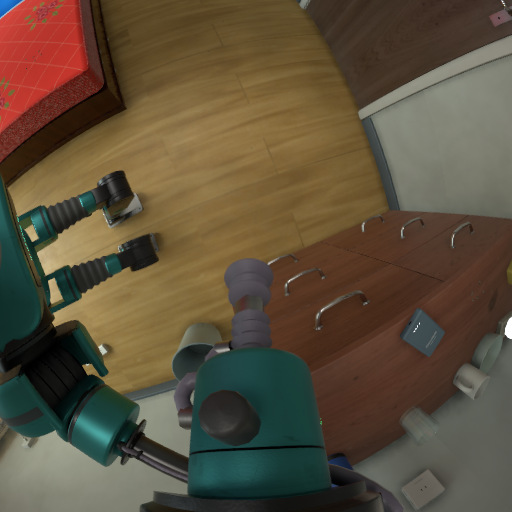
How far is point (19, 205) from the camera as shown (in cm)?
90.0

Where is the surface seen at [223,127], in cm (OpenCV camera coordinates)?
(-15.4, -60.8, 105.3)

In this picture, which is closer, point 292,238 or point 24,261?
point 24,261

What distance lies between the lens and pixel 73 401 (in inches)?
7.63

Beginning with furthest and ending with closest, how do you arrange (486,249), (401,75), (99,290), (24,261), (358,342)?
(99,290) → (401,75) → (486,249) → (358,342) → (24,261)

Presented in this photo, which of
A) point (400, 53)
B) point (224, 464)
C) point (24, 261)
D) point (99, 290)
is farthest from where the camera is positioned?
point (99, 290)

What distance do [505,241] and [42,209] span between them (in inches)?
50.75

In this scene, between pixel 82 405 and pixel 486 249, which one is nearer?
pixel 82 405

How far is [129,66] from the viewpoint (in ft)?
2.933

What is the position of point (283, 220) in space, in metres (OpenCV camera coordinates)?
(0.133, -0.172, 1.185)

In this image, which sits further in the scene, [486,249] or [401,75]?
[401,75]

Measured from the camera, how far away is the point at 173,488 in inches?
22.08

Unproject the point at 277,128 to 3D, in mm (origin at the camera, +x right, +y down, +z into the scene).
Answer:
(105, -625, 1098)

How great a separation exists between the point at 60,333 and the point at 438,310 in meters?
0.663

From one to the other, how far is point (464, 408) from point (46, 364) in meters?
1.006

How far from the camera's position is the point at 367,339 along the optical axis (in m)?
0.396

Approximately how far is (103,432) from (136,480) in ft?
2.833

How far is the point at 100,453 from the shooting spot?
16.9 cm

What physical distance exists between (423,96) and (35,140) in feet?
5.589

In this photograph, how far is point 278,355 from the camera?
67mm

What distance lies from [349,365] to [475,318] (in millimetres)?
429

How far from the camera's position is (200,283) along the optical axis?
116.6 centimetres

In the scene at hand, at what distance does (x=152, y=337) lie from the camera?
3.836 feet
